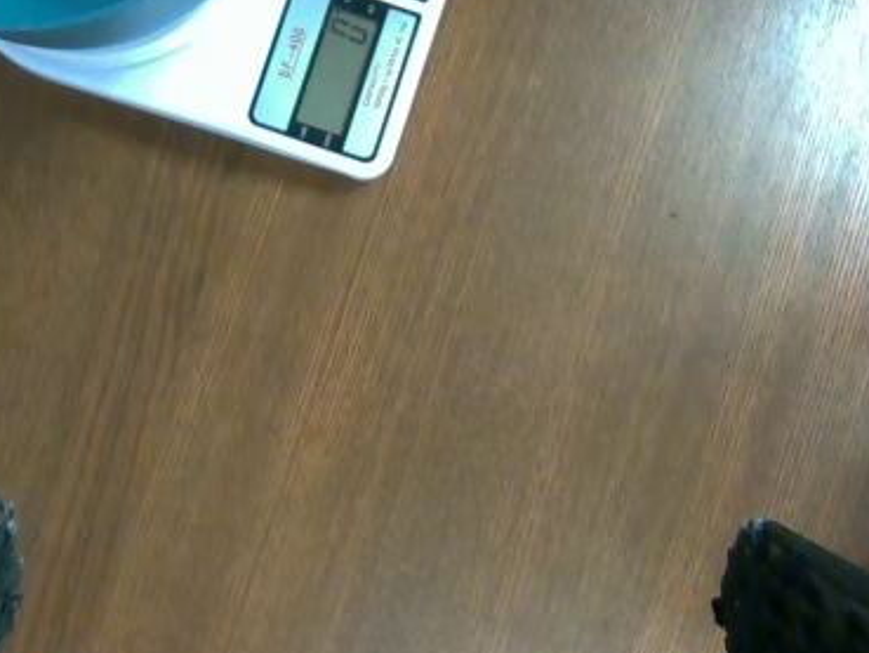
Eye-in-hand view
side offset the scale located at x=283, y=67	4 centimeters to the left
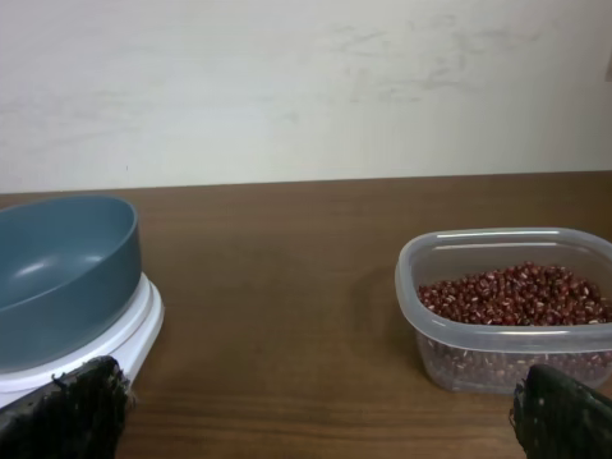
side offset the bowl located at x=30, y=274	26 centimeters to the left
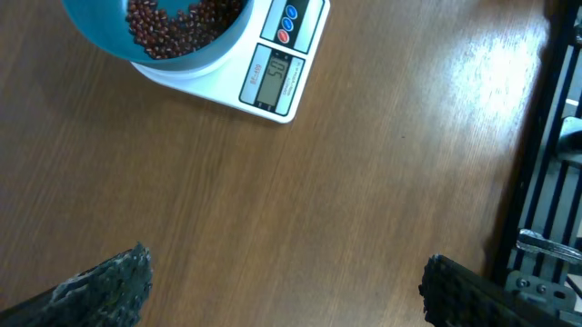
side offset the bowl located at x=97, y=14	18 centimeters to the left
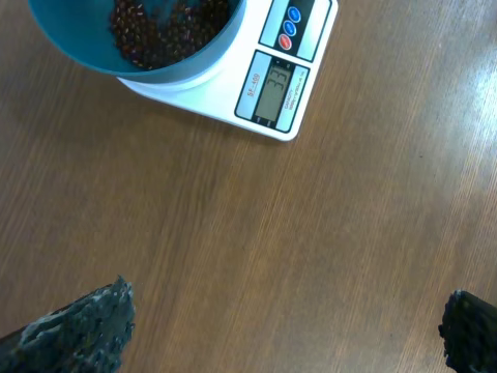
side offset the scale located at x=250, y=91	4 centimeters to the left
